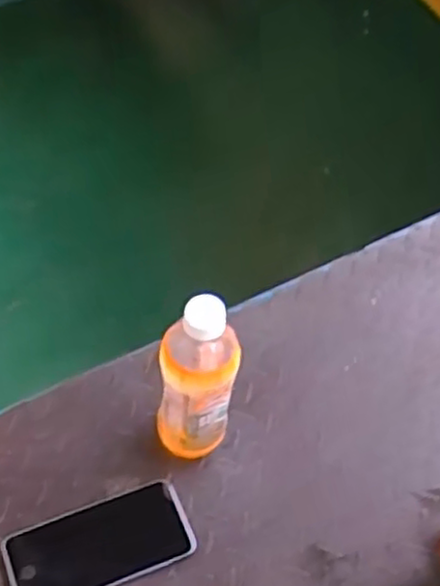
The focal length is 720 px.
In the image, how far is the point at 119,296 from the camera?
6.309ft

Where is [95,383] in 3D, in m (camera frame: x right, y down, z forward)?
(-0.130, 0.093, 0.739)

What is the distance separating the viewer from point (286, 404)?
0.752m

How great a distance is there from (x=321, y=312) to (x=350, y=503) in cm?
22.4

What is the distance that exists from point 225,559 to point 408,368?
296mm

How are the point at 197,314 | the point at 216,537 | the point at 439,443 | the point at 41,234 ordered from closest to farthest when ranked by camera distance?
the point at 197,314, the point at 216,537, the point at 439,443, the point at 41,234

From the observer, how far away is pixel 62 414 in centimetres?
71.5

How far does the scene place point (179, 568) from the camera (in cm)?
63.6

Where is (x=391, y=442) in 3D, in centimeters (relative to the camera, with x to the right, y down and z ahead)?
(17.5, 15.4, 73.2)

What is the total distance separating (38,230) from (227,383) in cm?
139.6

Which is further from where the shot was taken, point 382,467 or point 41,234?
point 41,234

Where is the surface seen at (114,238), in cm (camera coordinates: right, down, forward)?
(-29.2, -14.8, 201.4)

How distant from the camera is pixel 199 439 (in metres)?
0.668

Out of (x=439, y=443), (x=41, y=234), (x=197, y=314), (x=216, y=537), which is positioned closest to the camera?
(x=197, y=314)

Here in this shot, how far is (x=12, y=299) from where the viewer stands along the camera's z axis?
181.5 centimetres

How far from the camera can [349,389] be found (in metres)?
0.768

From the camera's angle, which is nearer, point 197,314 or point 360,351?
point 197,314

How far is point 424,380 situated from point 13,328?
1241 millimetres

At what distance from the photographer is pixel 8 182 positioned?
190.4 cm

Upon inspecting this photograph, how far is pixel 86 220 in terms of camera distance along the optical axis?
6.485 feet

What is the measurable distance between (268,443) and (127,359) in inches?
6.75

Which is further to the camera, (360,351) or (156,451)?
(360,351)

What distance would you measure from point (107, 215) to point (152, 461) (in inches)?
55.59
